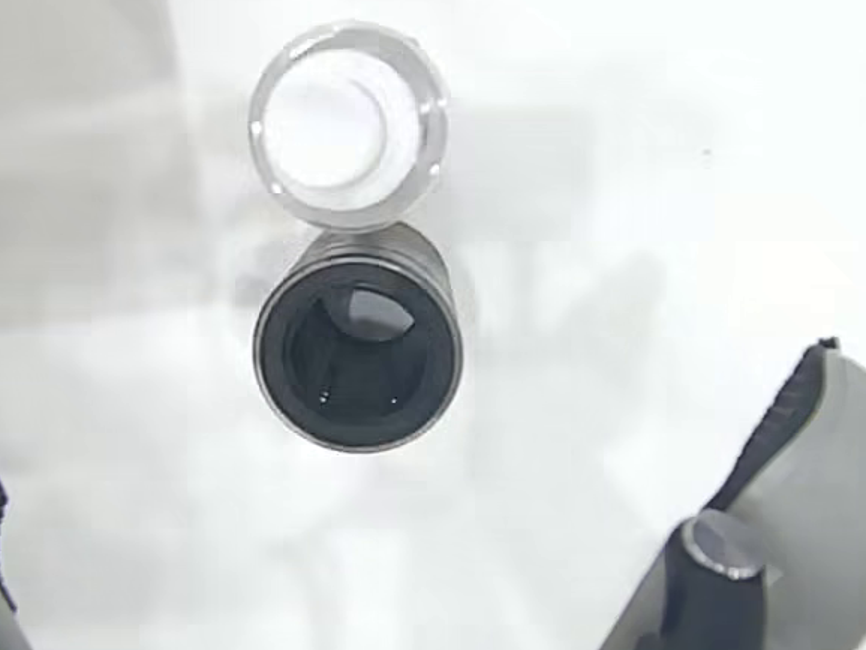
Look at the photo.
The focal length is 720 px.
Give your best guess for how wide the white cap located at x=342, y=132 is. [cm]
2.5 centimetres

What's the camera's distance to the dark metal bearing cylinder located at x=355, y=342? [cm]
24.4 centimetres

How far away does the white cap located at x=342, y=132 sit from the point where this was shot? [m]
0.110 metres

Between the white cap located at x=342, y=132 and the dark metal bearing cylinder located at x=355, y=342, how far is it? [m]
0.138 metres

